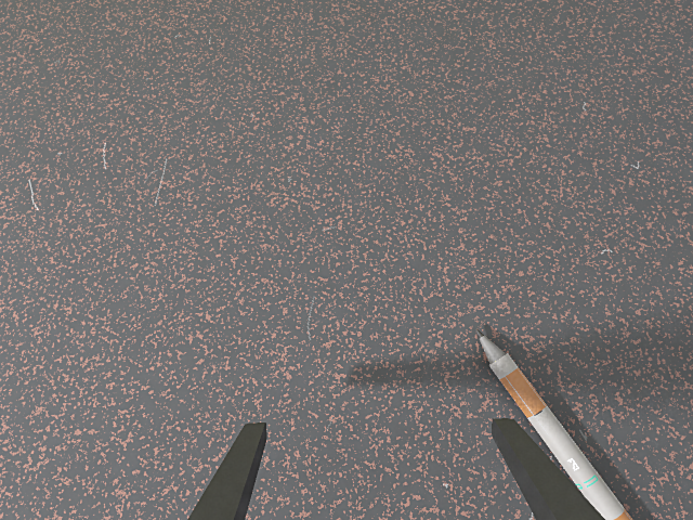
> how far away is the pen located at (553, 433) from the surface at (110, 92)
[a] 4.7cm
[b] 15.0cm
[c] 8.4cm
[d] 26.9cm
[d] 26.9cm
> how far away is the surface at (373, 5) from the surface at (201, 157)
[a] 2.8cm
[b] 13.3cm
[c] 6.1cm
[b] 13.3cm
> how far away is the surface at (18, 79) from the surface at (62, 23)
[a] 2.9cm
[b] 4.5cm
[b] 4.5cm
